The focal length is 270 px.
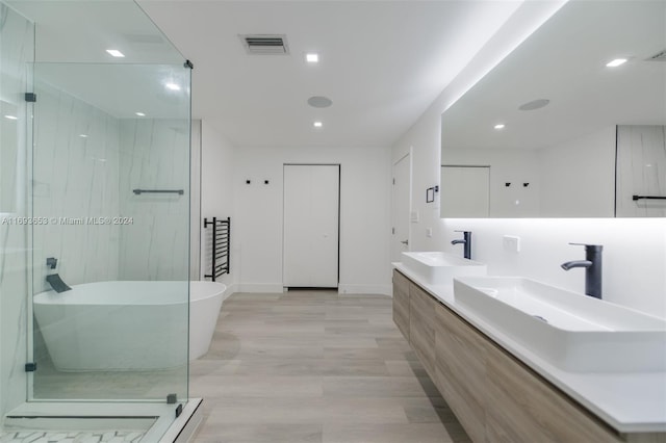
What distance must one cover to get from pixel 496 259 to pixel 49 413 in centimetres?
280

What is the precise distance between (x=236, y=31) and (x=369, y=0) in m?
0.83

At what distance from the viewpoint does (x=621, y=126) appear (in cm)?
104

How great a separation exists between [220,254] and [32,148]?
2496mm

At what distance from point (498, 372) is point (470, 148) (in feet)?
5.08

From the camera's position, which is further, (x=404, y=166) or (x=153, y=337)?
(x=404, y=166)

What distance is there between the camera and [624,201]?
3.39ft

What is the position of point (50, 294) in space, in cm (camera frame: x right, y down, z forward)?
(-165, 43, 157)

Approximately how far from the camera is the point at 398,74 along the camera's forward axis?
6.89 ft

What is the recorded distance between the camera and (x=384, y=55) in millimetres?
1864

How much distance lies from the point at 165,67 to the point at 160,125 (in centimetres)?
39

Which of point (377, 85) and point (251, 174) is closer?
point (377, 85)

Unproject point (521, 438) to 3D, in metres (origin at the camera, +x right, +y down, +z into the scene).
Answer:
(0.58, 0.66, 0.82)

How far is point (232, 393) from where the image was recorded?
1.87 m

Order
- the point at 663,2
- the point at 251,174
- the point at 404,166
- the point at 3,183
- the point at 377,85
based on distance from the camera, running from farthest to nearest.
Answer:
the point at 251,174 > the point at 404,166 > the point at 377,85 > the point at 3,183 > the point at 663,2

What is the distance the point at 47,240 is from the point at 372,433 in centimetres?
213

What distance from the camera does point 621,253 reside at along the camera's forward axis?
108 cm

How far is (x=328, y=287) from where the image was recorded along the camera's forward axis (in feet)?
14.4

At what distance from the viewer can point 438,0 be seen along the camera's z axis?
140cm

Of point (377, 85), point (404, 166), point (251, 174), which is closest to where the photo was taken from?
point (377, 85)

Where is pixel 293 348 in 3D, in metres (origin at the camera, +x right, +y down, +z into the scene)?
(-0.36, 1.18, 2.50)

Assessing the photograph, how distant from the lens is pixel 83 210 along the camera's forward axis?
1.62 m
